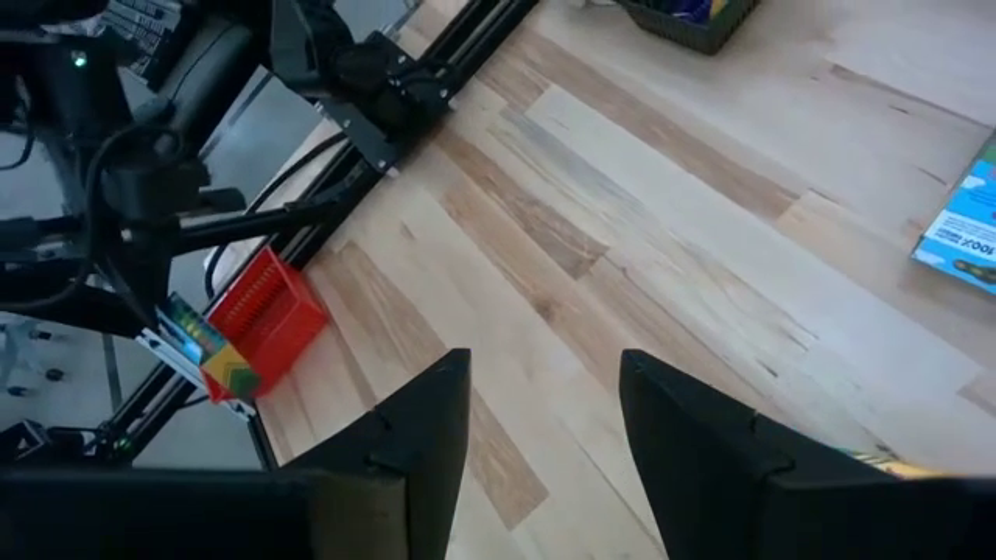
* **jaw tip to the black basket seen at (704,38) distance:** 42.5 centimetres
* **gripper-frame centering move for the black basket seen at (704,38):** 16.4 centimetres right, then 10.0 centimetres up
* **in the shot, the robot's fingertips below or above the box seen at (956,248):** Below
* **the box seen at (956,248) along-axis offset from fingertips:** 19.1 centimetres
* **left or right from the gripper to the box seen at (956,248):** Right
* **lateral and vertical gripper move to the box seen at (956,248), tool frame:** 26.0 centimetres right, then 3.0 centimetres down
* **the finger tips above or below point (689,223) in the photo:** Below
